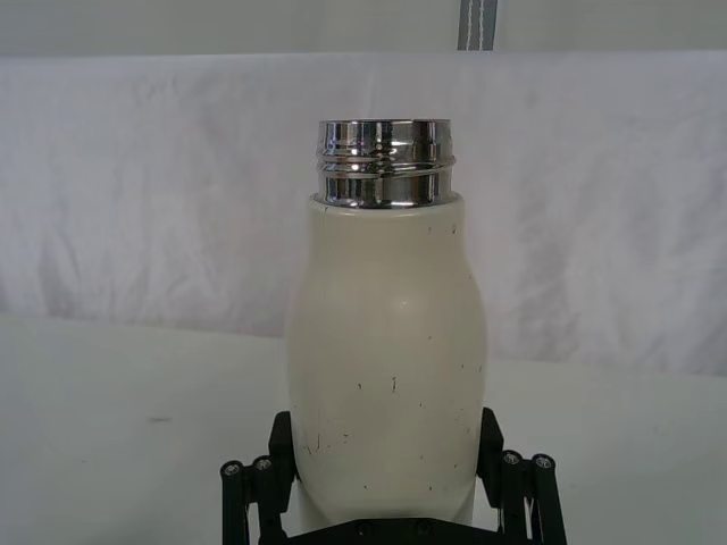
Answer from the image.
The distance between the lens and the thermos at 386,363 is 119 millimeters.
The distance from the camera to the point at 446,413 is 130 millimeters.
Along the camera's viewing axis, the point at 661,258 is 475 millimeters out.
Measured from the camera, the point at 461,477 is 142 millimeters away.
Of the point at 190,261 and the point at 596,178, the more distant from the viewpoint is the point at 190,261.
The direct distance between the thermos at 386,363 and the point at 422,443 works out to 29 millimeters.
